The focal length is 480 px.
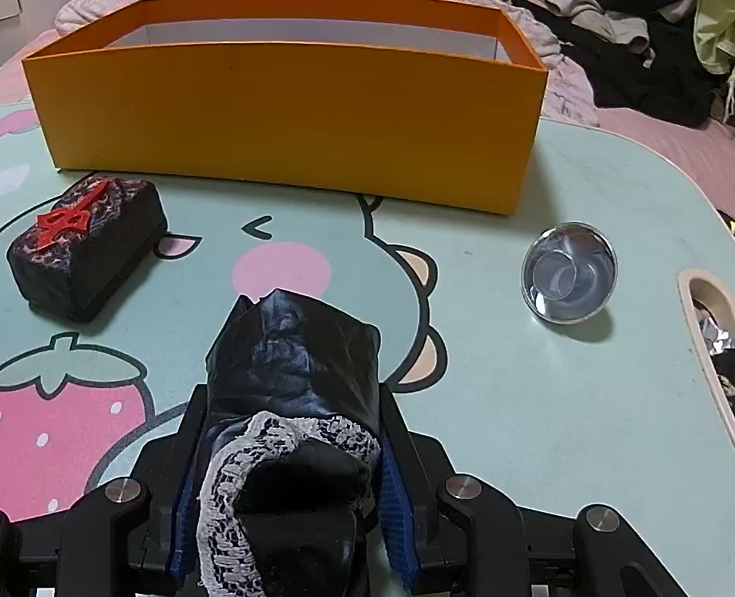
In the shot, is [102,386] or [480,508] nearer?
[480,508]

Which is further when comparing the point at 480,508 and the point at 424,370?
the point at 424,370

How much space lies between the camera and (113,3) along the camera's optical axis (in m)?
0.830

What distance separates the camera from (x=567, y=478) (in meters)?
0.119

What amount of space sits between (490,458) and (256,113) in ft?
0.487

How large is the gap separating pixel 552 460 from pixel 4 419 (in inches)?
6.48

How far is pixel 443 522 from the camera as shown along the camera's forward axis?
7.6 cm

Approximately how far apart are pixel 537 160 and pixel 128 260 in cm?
20.2

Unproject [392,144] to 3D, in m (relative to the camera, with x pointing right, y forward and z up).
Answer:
(0.011, 0.179, 0.059)

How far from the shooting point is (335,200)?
19.9 cm

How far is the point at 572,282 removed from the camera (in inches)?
5.84

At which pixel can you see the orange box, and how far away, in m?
(284, 126), 0.177 m

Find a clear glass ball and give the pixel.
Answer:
[569, 272]

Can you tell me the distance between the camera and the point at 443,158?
18.0 cm

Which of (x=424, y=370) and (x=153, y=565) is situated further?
(x=424, y=370)

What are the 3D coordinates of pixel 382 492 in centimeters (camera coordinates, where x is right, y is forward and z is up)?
(0.4, 9.0, -3.8)

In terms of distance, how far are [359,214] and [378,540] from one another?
12.8 centimetres

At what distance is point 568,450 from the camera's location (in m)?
0.125

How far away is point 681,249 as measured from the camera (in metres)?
0.194
